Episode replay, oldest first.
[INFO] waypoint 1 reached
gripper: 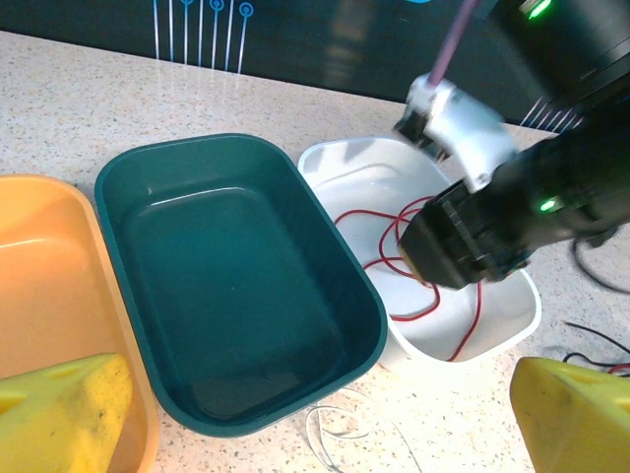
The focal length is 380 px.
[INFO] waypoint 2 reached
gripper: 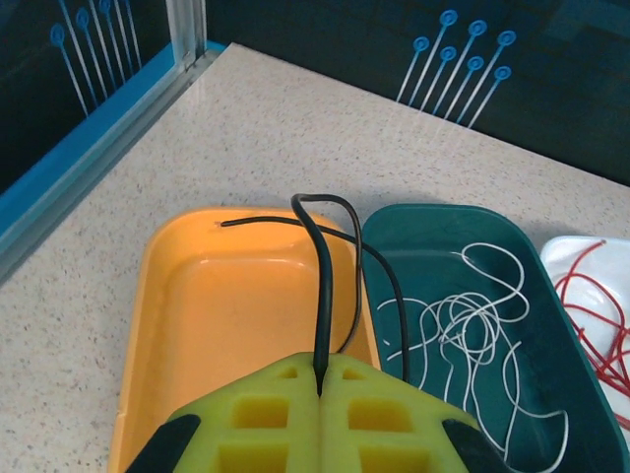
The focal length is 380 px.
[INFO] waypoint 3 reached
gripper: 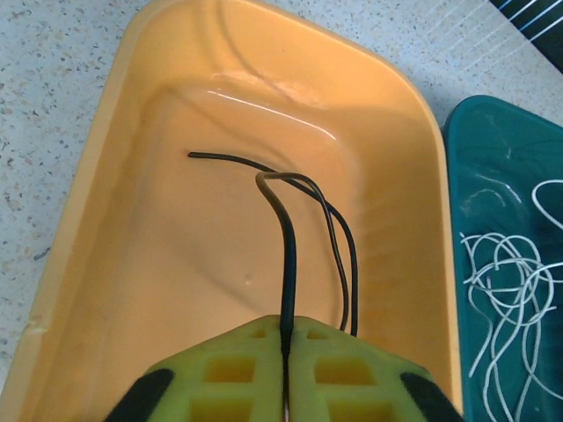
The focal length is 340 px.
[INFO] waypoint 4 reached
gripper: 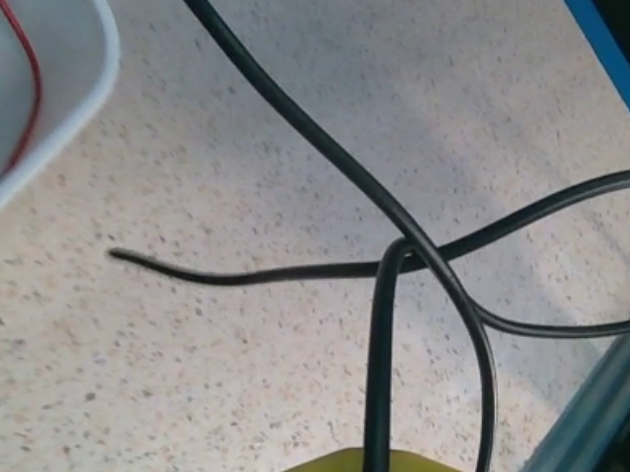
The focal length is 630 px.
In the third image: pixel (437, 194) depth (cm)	17.6
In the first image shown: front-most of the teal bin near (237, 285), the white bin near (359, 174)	teal bin
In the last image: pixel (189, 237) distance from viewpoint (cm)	32.1
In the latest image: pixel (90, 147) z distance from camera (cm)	31.1
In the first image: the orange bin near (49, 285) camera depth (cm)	29.4
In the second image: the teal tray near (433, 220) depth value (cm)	36.5
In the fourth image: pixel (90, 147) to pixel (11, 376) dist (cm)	11.1
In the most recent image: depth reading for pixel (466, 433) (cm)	36.8
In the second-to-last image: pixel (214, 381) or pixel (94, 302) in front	pixel (214, 381)
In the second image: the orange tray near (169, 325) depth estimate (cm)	30.6
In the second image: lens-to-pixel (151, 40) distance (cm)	50.6
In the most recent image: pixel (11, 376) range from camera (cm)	26.3
